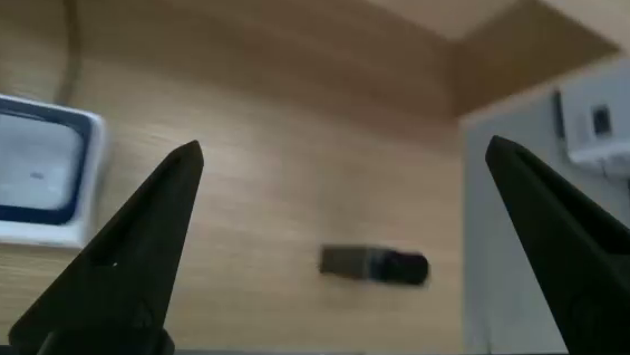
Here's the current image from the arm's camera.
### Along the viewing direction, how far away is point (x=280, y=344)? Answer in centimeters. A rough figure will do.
41 cm

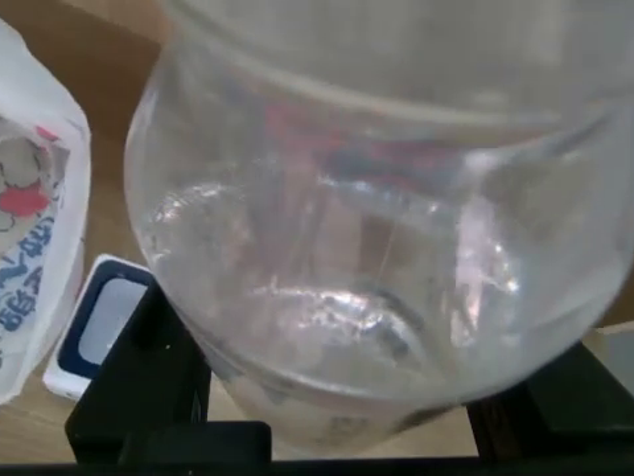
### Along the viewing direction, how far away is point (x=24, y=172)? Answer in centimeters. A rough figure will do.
39 cm

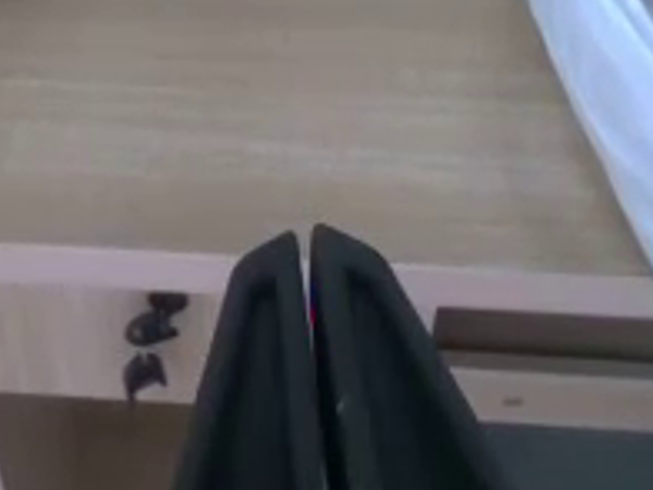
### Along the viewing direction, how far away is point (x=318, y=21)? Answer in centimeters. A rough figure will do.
69 cm

